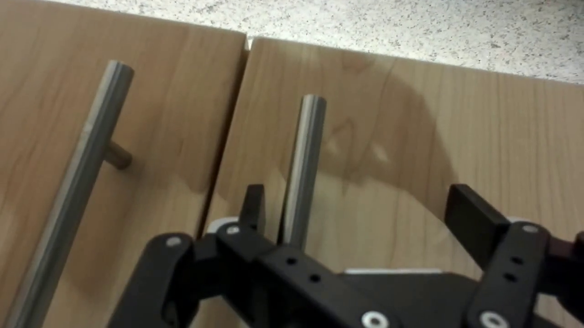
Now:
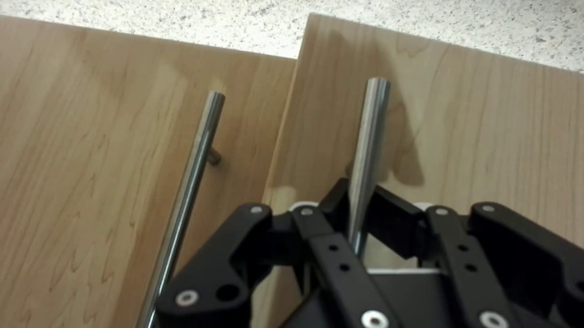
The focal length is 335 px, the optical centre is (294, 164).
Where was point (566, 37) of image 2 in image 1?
[519, 43]
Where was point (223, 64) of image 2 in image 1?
[139, 36]
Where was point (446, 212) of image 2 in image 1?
on the gripper
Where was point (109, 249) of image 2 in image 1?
out of view
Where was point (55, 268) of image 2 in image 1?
out of view
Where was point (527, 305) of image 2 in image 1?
on the gripper
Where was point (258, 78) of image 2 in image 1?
[187, 54]
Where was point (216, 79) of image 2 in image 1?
[129, 54]
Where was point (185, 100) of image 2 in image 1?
[84, 82]
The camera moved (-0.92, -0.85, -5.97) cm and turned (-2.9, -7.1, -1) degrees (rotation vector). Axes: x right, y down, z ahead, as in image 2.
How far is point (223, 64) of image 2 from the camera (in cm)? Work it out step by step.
Same point in image 1: (139, 36)
Lens distortion: small
Without the rotation = (139, 36) rotated by (2.9, 7.1, 1) degrees = (187, 21)
Parallax in y = 21 - 64 = -43 px
Pixels from centre = 21 - 164 = -143 px
Depth = (focal length * move down - pixels from centre * move ahead) / parallax = (335 * (-0.85) - (-143) * (-5.97)) / (-43) = (-284.75 - 853.71) / (-43) = -1138.46 / (-43) = 26.5 cm
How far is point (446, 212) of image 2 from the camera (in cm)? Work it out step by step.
Same point in image 1: it moves with the camera, so can't triangulate
Depth by eye: about 12.4 cm
